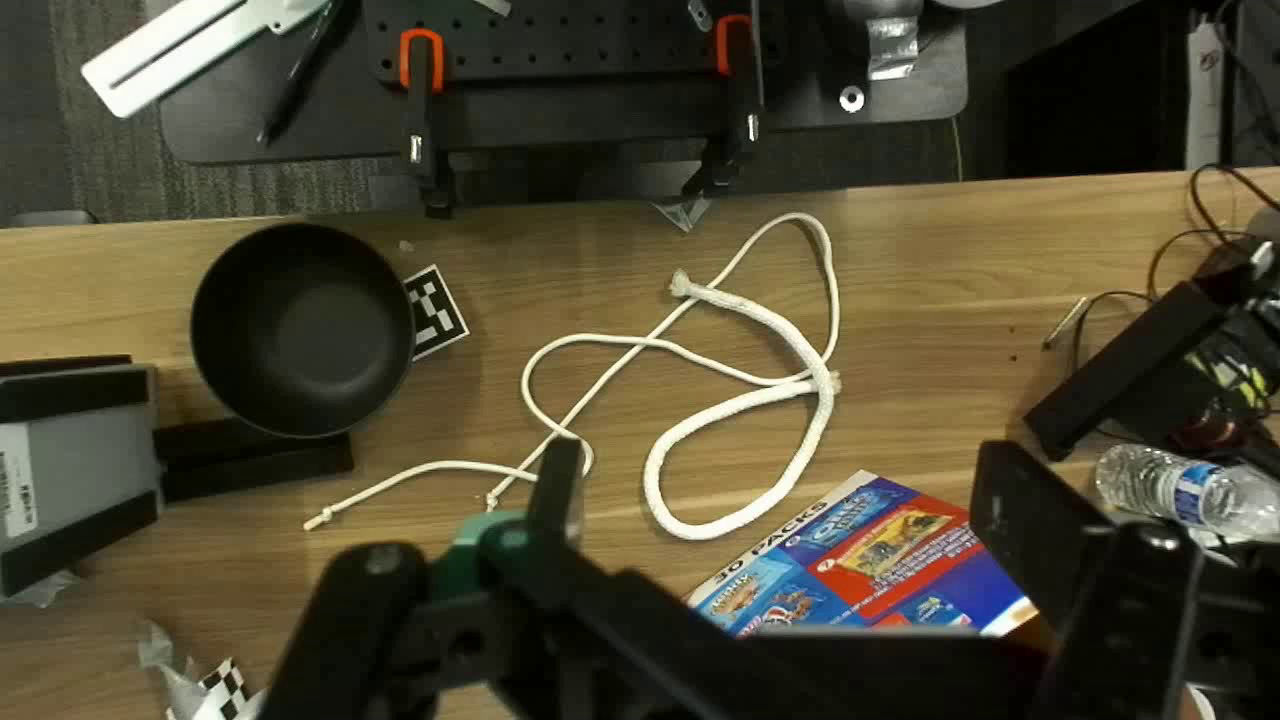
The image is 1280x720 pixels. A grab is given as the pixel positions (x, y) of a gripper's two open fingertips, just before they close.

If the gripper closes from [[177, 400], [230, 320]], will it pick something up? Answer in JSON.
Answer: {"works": false, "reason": "slips"}

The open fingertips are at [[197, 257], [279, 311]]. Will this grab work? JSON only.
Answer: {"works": true}

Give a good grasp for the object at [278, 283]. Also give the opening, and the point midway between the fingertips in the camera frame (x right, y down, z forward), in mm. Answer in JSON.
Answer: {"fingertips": [[322, 287], [324, 214]], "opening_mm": 62, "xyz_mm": [-275, -98, 631]}

